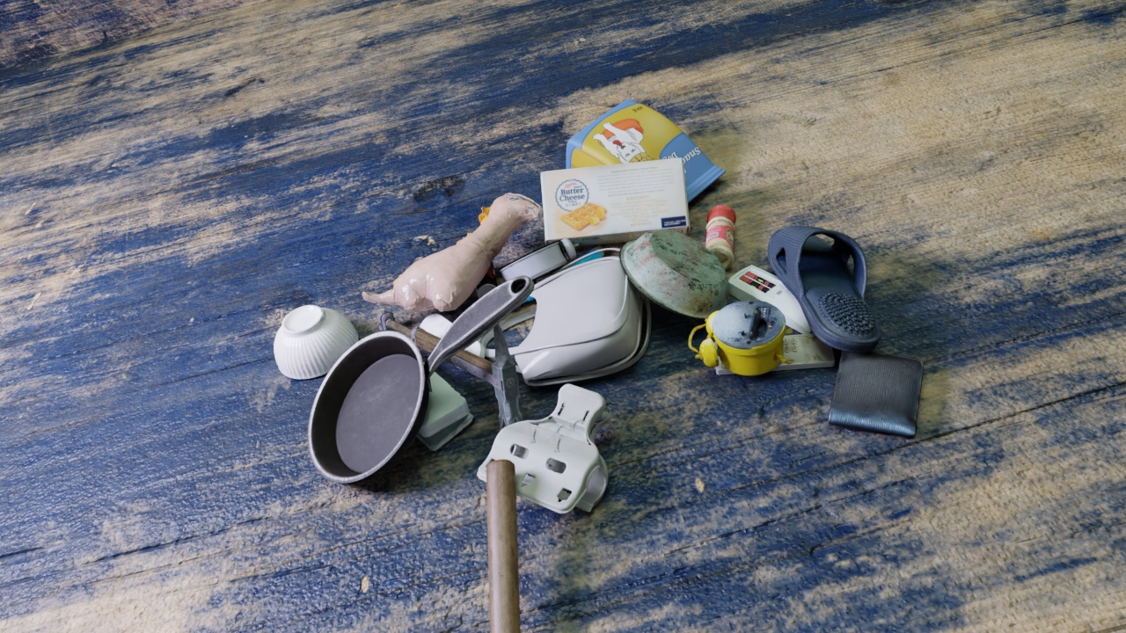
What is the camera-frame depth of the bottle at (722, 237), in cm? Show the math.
Edges: (726, 205), (723, 267)
True size across the view ≈ 8.7 cm
Size in the image = √((726 - 723)² + (267 - 205)²) = 62 px
Focal length ≈ 810 px
Distance from the camera = focal length × true size / size in the image = 810 × 8.7 / 62 = 113.7 cm
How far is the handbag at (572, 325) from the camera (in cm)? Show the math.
Edges: (509, 348), (646, 348)
True size across the view ≈ 17.8 cm
Size in the image = 646 - 509 = 137 px
Distance from the camera = focal length × true size / size in the image = 810 × 17.8 / 137 = 105.2 cm
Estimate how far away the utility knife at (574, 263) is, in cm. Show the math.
Edges: (525, 300), (603, 249)
True size across the view ≈ 13.3 cm
Size in the image = √((603 - 525)² + (300 - 249)²) = 93 px
Distance from the camera = focal length × true size / size in the image = 810 × 13.3 / 93 = 115.8 cm
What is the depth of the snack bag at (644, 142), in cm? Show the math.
Edges: (574, 134), (722, 174)
True size across the view ≈ 24.2 cm
Size in the image = √((722 - 574)² + (174 - 134)²) = 153 px
Distance from the camera = focal length × true size / size in the image = 810 × 24.2 / 153 = 128.1 cm
